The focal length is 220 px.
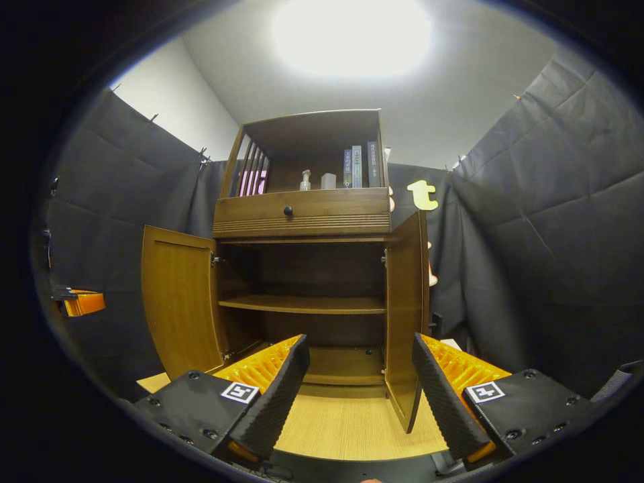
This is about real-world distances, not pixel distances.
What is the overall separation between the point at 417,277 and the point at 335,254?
2.045ft

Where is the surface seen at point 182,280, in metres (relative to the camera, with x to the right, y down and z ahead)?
(-0.397, 0.117, 0.505)

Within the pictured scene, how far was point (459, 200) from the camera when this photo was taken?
3.896 feet

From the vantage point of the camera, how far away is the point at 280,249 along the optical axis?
37.07 inches

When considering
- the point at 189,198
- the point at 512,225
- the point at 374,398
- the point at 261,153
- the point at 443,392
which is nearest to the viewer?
the point at 443,392

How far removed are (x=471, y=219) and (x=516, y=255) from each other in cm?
48.6

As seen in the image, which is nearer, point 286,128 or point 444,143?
point 286,128

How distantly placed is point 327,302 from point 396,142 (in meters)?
1.518

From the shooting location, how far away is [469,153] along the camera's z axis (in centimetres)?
103.1

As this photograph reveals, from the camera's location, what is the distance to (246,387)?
0.071 m

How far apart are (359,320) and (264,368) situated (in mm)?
834

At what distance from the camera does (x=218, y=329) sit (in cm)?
59.9

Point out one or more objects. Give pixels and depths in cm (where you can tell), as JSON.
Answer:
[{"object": "shoe cabinet", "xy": [303, 268], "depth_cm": 92.1}, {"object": "drawer", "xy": [303, 211], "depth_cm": 60.9}, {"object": "pale wooden floor", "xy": [353, 422]}]

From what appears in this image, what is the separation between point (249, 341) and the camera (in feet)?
2.455

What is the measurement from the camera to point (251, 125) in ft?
2.587

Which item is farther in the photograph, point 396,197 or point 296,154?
point 396,197

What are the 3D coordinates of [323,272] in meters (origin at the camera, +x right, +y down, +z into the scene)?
(0.005, 0.150, 0.906)

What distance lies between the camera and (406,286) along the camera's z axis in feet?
1.140
